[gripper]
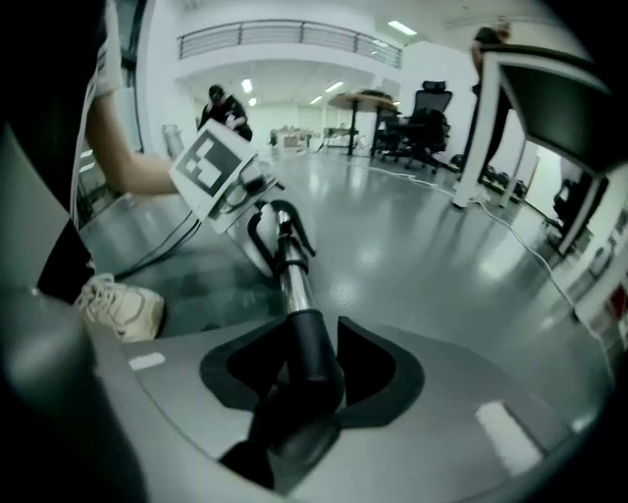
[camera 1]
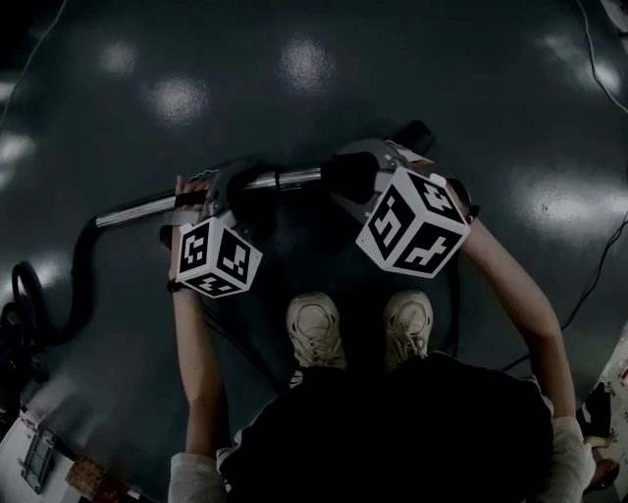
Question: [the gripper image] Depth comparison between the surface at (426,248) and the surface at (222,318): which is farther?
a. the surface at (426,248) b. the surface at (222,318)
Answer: a. the surface at (426,248)

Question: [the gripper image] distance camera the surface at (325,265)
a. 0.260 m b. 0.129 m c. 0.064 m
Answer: a. 0.260 m

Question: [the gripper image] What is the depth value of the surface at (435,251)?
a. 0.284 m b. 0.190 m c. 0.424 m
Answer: a. 0.284 m

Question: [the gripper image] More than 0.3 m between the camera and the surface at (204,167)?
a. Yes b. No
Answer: b. No

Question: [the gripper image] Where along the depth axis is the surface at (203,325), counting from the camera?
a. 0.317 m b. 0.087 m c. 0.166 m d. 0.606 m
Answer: c. 0.166 m

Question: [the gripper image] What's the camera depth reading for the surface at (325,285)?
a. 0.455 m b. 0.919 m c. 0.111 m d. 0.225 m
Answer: d. 0.225 m

